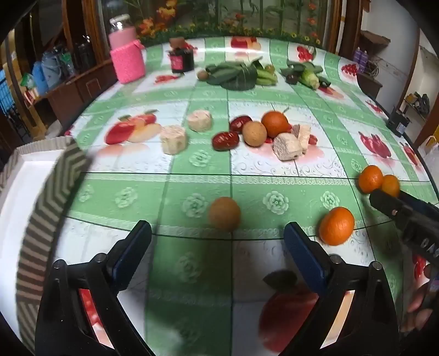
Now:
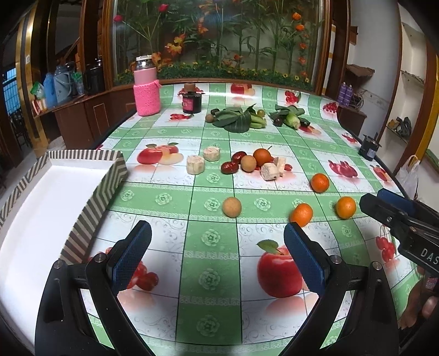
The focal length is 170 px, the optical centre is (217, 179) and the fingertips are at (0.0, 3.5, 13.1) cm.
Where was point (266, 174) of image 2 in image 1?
[283, 150]
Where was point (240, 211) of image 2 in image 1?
[238, 219]
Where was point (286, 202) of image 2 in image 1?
[311, 197]
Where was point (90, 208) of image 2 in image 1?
[41, 217]
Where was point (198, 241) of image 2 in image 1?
[169, 274]
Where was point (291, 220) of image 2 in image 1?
[321, 233]
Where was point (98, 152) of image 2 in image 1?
[54, 140]
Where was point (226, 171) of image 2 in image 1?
[220, 147]
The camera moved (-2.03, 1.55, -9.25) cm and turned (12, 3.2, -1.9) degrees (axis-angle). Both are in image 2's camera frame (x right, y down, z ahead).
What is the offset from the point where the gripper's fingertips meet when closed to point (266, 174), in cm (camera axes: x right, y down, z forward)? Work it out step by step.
Match in image 1: (283, 150)
Lens distortion: small
Corrected for the turn = (283, 150) rotated by (-12, -3.2, 1.9) degrees = (272, 188)
Parallax in y = 188 - 174 = 14 px
Pixels from centre = 188 - 179 = 9 px
Depth = (focal length * move down - pixels from centre * move ahead) / parallax = (170 * 1.55 - 9 * (-9.25)) / 14 = (263.5 - (-83.25)) / 14 = 346.75 / 14 = 24.8 cm
Right of the camera ≈ 7.4 cm
Down from the camera ≈ -0.8 cm
From the fingertips = (right, down, depth) - fingertips = (7.4, -0.8, 24.8) - (0.0, 3.5, 13.1) = (7.4, -4.3, 11.7) cm
Would closing now pinch that exact spot? no
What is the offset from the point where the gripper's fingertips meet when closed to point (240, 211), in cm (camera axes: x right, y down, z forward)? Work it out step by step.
Match in image 1: (238, 219)
Lens distortion: small
Corrected for the turn = (238, 219) rotated by (-12, -3.2, 1.9) degrees = (228, 259)
Parallax in y = 259 - 211 = 48 px
Pixels from centre = 259 - 179 = 80 px
Depth = (focal length * move down - pixels from centre * move ahead) / parallax = (170 * 1.55 - 80 * (-9.25)) / 48 = (263.5 - (-740)) / 48 = 1003.5 / 48 = 20.9 cm
Right of the camera = (x - centre x) * depth / focal length = (240 - 217) * 20.9 / 170 = 2.8 cm
Down from the camera = (y - centre y) * depth / focal length = (211 - 179) * 20.9 / 170 = 3.9 cm
From the fingertips = (right, down, depth) - fingertips = (2.8, 3.9, 20.9) - (0.0, 3.5, 13.1) = (2.8, 0.4, 7.8) cm
Would closing now pinch that exact spot? no
